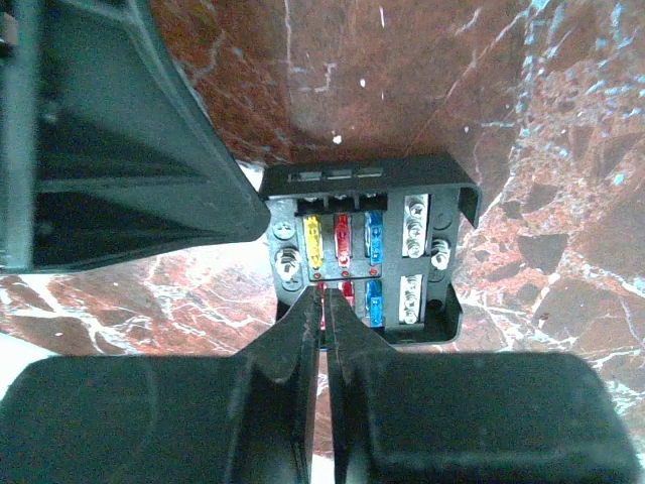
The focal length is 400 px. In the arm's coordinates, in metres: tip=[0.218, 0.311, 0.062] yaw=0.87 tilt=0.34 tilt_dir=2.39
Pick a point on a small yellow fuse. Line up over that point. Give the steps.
Small yellow fuse: at (312, 224)
Going straight down, the gripper lands at: (311, 259)
Offset right in the image ~ 0.001 m
Offset up in the image ~ 0.017 m
Image right, in the arm's axes = (cos(yaw), sin(yaw)) = (cos(0.87), sin(0.87)) = (0.645, 0.764)
Image up, in the arm's axes = (-sin(yaw), cos(yaw)) = (-0.764, 0.645)
Move = offset right * image right + offset up * image up = 0.001 * (0.645, 0.764) + 0.017 * (-0.764, 0.645) = (-0.012, 0.012) m
Target = tip + move = (0.218, 0.311) + (-0.012, 0.012) = (0.206, 0.323) m
Distance to move = sqrt((-0.012)**2 + 0.012**2) = 0.017 m
Lined up already (within 0.02 m)? 0.017 < 0.02, so yes
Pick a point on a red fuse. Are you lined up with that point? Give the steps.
Red fuse: at (344, 231)
Going straight down, the gripper lands at: (311, 259)
Offset right in the image ~ 0.014 m
Offset up in the image ~ 0.014 m
Image right, in the arm's axes = (cos(yaw), sin(yaw)) = (cos(0.87), sin(0.87)) = (0.645, 0.764)
Image up, in the arm's axes = (-sin(yaw), cos(yaw)) = (-0.764, 0.645)
Move = offset right * image right + offset up * image up = 0.014 * (0.645, 0.764) + 0.014 * (-0.764, 0.645) = (-0.002, 0.020) m
Target = tip + move = (0.218, 0.311) + (-0.002, 0.020) = (0.216, 0.331) m
Distance to move = sqrt((-0.002)**2 + 0.020**2) = 0.02010 m
Lined up (within 0.02 m)? 0.02010 >= 0.02, so no
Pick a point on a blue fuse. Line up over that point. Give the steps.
Blue fuse: at (373, 219)
Going straight down, the gripper lands at: (311, 259)
Offset right in the image ~ 0.026 m
Offset up in the image ~ 0.019 m
Image right, in the arm's axes = (cos(yaw), sin(yaw)) = (cos(0.87), sin(0.87)) = (0.645, 0.764)
Image up, in the arm's axes = (-sin(yaw), cos(yaw)) = (-0.764, 0.645)
Move = offset right * image right + offset up * image up = 0.026 * (0.645, 0.764) + 0.019 * (-0.764, 0.645) = (0.002, 0.032) m
Target = tip + move = (0.218, 0.311) + (0.002, 0.032) = (0.220, 0.343) m
Distance to move = sqrt(0.002**2 + 0.032**2) = 0.032 m
Lined up already (within 0.02 m)? 0.032 >= 0.02, so no
